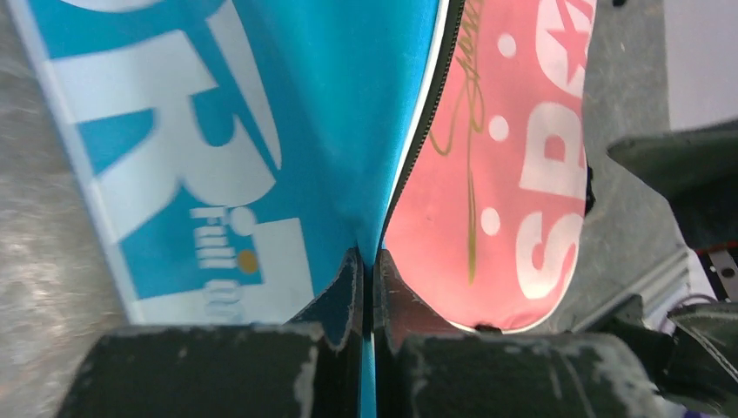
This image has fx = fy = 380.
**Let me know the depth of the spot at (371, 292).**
4.1 inches

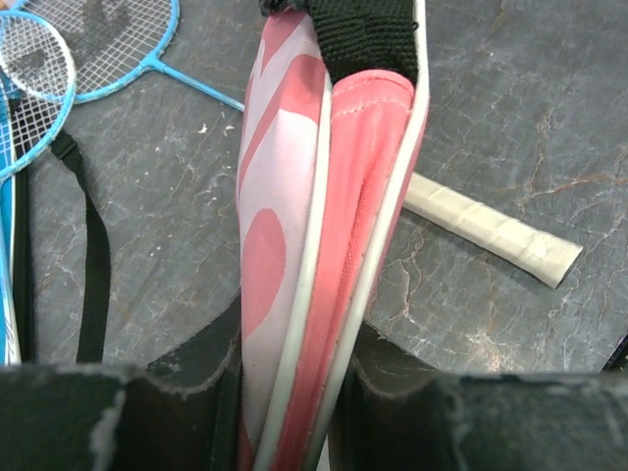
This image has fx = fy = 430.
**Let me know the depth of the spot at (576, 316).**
10.8 inches

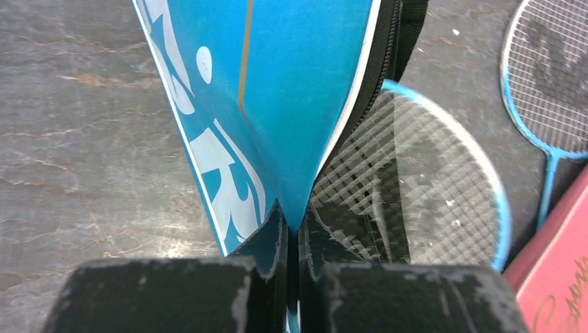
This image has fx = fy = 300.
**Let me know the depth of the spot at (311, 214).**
4.6 inches

